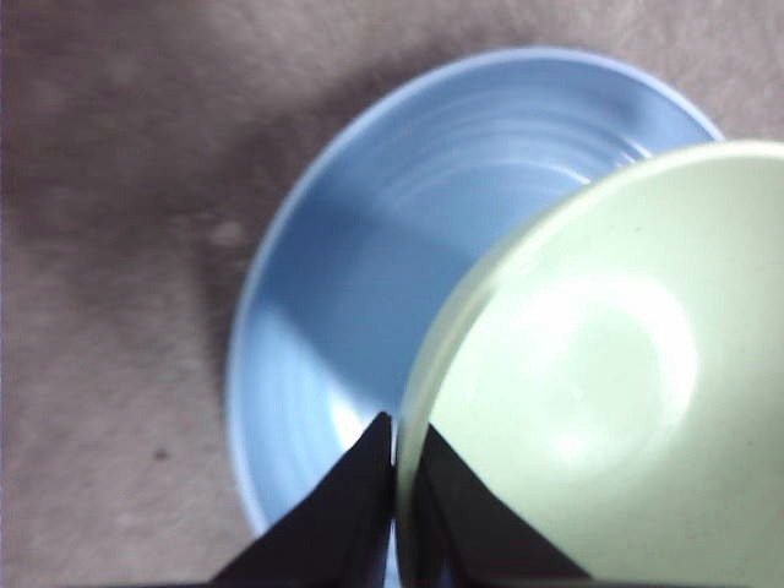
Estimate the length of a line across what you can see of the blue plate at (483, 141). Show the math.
Physical size ≈ 15.8 cm
Opposite edges: (227, 396), (616, 61)
Size in the image = √((616 − 227)² + (396 − 61)²) = 513 px
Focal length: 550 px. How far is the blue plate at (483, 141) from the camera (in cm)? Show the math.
Distance from the camera = focal length × physical size ÷ size in the image = 550 × 15.8 ÷ 513 = 16.9 cm
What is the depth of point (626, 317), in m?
0.158
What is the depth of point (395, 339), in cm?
18.6
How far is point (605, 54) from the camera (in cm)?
20.4
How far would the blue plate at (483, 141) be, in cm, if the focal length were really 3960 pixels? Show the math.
Distance from the camera = focal length × physical size ÷ size in the image = 3960 × 15.8 ÷ 513 = 122.0 cm
